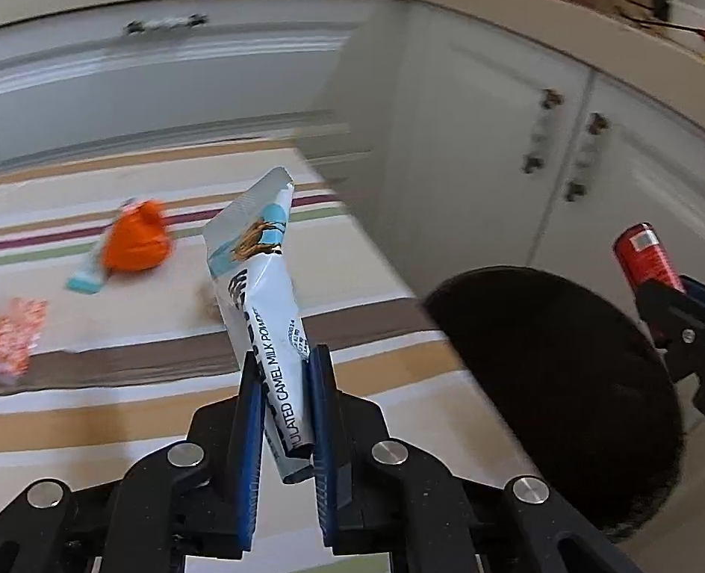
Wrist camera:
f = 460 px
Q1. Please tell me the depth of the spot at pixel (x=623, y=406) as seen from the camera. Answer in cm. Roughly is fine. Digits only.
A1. 40

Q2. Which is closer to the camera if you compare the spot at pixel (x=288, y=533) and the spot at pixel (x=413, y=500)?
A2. spot at pixel (x=413, y=500)

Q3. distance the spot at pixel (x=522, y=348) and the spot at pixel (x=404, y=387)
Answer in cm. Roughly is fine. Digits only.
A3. 28

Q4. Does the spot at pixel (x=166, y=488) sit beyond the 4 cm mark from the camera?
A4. yes

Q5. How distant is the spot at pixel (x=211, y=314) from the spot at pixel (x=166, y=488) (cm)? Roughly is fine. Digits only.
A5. 19

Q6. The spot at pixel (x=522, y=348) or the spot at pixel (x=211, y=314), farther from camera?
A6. spot at pixel (x=522, y=348)

